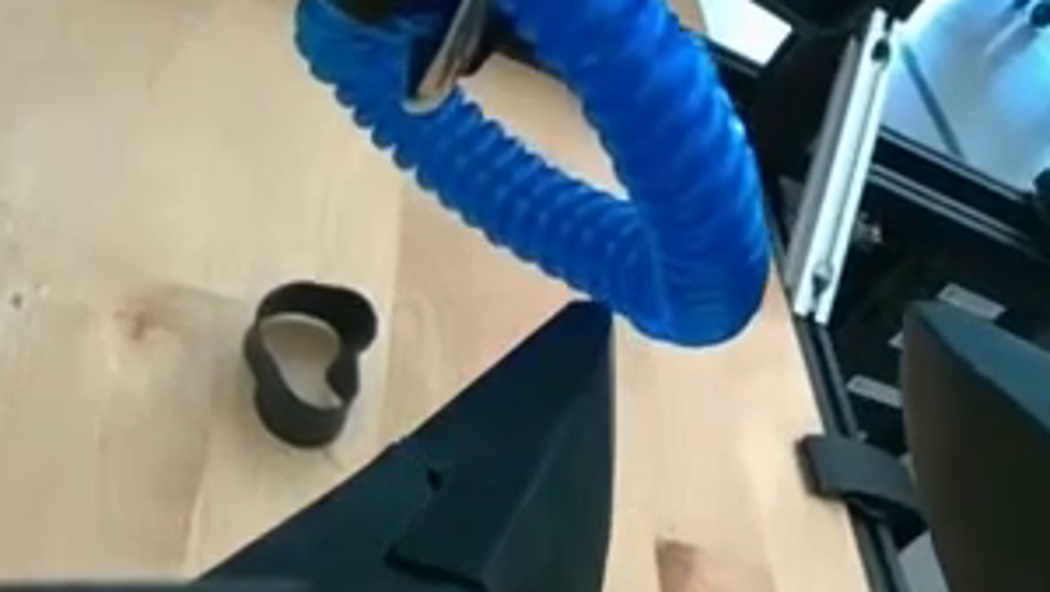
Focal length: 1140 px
To grasp the black clip at <306, 425>, the gripper must open about 3 cm.
The distance from the blue coil at <663, 253> to the black clip at <306, 425> is 25 cm.
The distance between the lens and the blue coil at <663, 253> is 10 cm.
Judging by eye, the black clip at <306, 425> is 31 cm from the camera.
